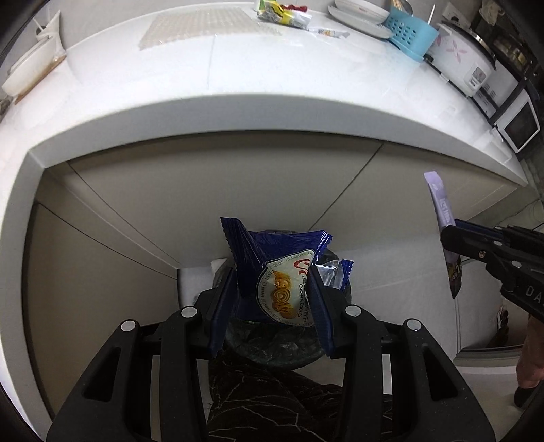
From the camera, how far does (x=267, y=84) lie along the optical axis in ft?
0.435

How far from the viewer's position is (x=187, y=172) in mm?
226

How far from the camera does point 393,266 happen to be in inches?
38.79

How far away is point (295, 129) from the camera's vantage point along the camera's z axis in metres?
0.164

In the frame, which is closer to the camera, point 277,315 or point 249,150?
point 277,315

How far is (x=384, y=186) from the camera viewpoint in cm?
32.7

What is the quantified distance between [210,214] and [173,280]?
0.493 meters

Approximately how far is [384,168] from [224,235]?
0.341m

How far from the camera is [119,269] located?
328 mm

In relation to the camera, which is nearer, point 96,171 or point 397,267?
point 96,171

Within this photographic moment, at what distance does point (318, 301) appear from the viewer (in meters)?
0.087

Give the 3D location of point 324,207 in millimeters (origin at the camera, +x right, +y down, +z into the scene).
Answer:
(103, -30, 383)

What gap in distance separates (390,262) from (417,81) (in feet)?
3.199

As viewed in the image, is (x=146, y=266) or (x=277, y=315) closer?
(x=277, y=315)

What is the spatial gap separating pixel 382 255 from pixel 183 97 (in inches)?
44.50

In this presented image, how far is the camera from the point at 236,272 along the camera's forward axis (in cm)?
11.7

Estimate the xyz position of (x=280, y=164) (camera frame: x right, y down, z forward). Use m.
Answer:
(0.013, -0.070, 0.241)

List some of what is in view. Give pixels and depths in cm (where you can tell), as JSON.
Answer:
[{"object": "rice cooker", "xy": [466, 64]}, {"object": "round dark waste bin", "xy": [272, 354], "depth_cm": 34.2}, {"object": "blue cookie wrapper", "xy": [275, 268], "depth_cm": 10.9}]
